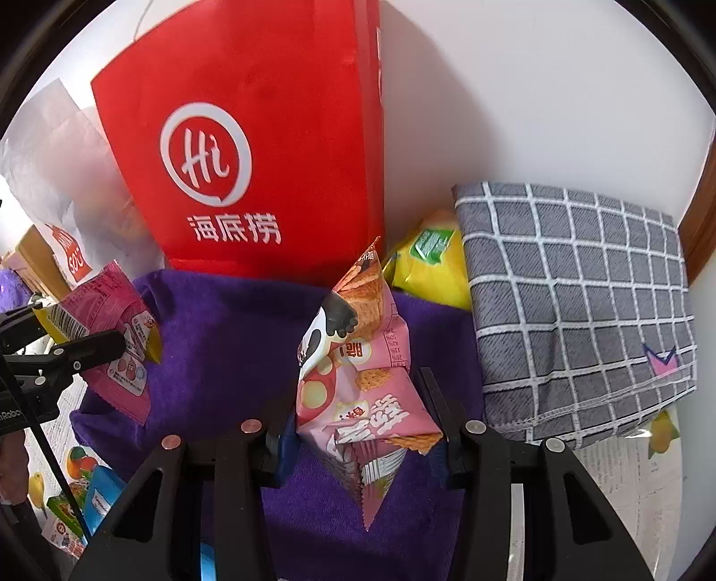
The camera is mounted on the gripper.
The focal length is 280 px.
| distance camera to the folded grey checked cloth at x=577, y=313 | 18.0 cm. |
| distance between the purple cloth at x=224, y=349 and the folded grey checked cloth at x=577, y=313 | 30.9 cm. |
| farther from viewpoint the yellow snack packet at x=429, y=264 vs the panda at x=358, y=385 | The yellow snack packet. |
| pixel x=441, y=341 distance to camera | 19.4 cm. |
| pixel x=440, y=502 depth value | 13.4 cm. |
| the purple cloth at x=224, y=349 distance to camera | 22.4 cm. |
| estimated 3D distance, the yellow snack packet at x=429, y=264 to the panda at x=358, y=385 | 15.3 cm. |
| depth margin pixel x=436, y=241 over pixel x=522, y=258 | 3.0 cm. |
